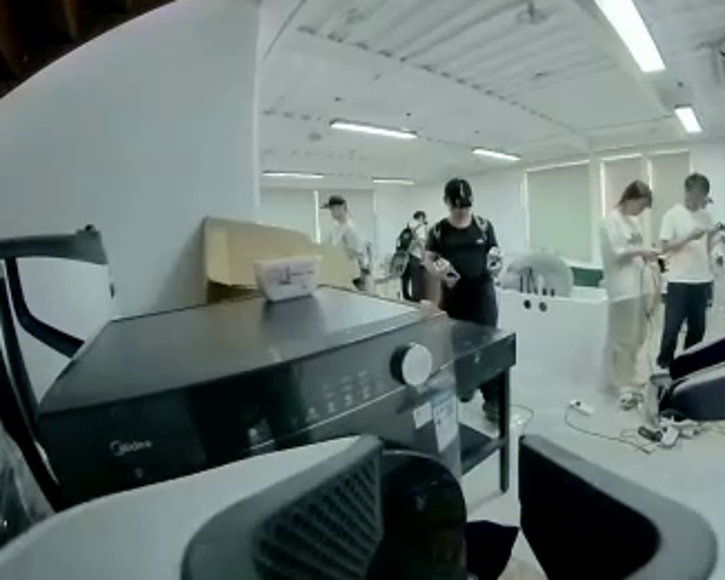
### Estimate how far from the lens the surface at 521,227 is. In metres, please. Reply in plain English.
Its depth is about 4.88 metres.

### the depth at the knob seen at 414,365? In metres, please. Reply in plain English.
Depth: 0.51 metres.

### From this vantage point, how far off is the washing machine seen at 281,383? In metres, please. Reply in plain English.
Roughly 0.42 metres.

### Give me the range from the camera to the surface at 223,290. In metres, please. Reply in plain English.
Approximately 1.11 metres.

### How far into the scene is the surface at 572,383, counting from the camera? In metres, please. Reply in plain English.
2.31 metres or so.

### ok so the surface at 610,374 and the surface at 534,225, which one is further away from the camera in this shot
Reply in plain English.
Farther: the surface at 534,225

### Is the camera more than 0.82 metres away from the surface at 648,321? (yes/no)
yes

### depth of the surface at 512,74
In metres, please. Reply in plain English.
2.79 metres from the camera.

